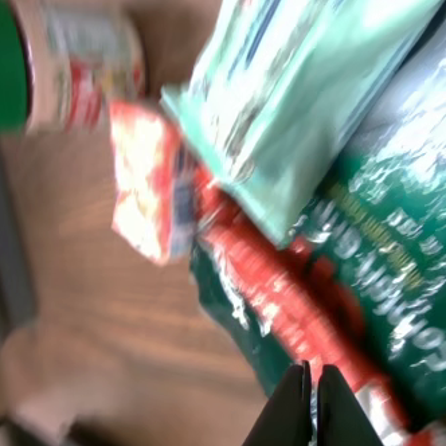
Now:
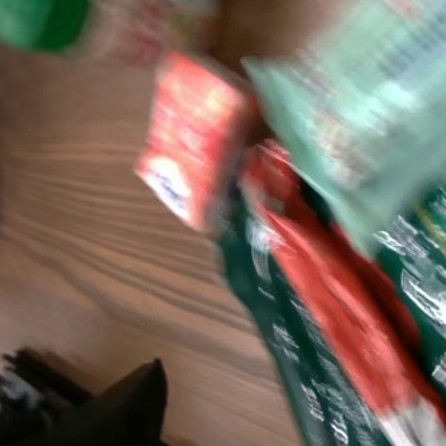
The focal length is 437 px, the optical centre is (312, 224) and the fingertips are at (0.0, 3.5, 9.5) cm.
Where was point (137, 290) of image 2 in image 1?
[144, 338]
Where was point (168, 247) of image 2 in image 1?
[161, 291]
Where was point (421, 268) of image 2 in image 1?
[345, 248]
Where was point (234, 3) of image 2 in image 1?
[157, 43]
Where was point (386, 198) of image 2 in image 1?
[284, 180]
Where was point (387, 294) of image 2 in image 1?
[327, 285]
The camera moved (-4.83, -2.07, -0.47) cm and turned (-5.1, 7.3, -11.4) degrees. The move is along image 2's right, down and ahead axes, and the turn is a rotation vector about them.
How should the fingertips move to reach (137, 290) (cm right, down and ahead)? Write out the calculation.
Match in image 1: (144, 338)
Lens distortion: small
With the camera's turn undone = (144, 338) rotated by (5.1, -7.3, 11.4) degrees = (63, 261)
Parallax in x = 63 − 137 = -74 px
Pixels from centre = 63 − 312 = -249 px
Depth = (focal length × move right − pixels from centre × move ahead) / parallax = (437 × (-4.83) − (-249) × (-0.47)) / (-74) = (-2110.71 − 117.03) / (-74) = -2227.74 / (-74) = 30.1 cm
Right of the camera = (x − centre x) × depth / focal length = (137 − 312) × 30.1 / 437 = -12.1 cm
Down from the camera = (y − centre y) × depth / focal length = (290 − 224) × 30.1 / 437 = 4.5 cm
Offset = (right, down, depth) − fingertips = (-12.1, 4.5, 30.1) − (0.0, 3.5, 9.5) = (-12.1, 1.0, 20.6) cm
Would the fingertips close on that exact spot? no
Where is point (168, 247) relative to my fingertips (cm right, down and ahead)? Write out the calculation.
Match in image 1: (161, 291)
Lens distortion: small
With the camera's turn undone = (161, 291) rotated by (5.1, -7.3, 11.4) degrees = (90, 216)
Parallax in x = 90 − 168 = -78 px
Pixels from centre = 90 − 312 = -222 px
Depth = (focal length × move right − pixels from centre × move ahead) / parallax = (437 × (-4.83) − (-222) × (-0.47)) / (-78) = (-2110.71 − 104.34) / (-78) = -2215.05 / (-78) = 28.4 cm
Right of the camera = (x − centre x) × depth / focal length = (168 − 312) × 28.4 / 437 = -9.4 cm
Down from the camera = (y − centre y) × depth / focal length = (247 − 224) × 28.4 / 437 = 1.5 cm
Offset = (right, down, depth) − fingertips = (-9.4, 1.5, 28.4) − (0.0, 3.5, 9.5) = (-9.4, -2.0, 18.9) cm
Would the fingertips close on that exact spot? no
